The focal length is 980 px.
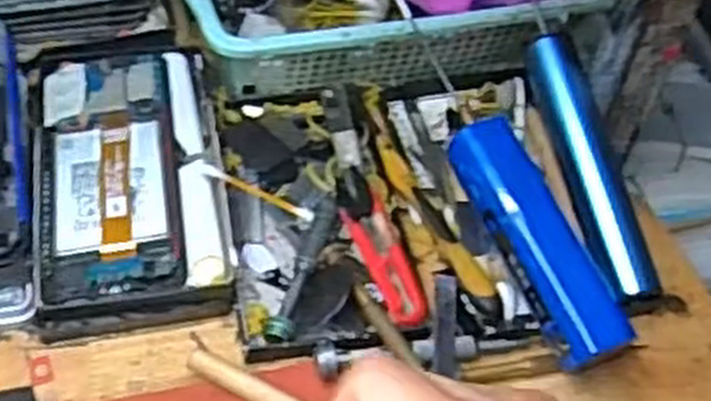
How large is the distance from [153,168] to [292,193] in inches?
3.22

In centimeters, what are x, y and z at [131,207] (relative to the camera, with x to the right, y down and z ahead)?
(-11.8, 0.4, 50.7)

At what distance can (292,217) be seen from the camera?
0.55 metres

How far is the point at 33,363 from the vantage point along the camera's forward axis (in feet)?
1.59

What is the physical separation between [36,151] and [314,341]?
0.19m

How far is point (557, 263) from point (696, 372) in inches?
3.68

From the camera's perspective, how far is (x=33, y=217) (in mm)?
503

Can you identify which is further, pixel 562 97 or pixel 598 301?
pixel 562 97

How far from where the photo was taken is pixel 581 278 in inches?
19.49

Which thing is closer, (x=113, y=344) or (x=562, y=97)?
(x=113, y=344)

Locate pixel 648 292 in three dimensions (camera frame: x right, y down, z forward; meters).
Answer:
(0.149, 0.046, 0.521)

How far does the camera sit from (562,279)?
49.3cm

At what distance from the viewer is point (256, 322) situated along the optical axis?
0.50 m

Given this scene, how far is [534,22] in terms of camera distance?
57.3cm

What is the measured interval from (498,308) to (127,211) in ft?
0.65

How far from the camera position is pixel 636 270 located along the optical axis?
0.52m

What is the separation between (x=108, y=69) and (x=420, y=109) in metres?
0.19

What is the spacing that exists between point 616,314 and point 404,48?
20.4 cm

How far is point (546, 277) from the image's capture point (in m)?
0.49

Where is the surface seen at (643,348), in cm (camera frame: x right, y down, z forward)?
(14.7, 7.5, 52.5)
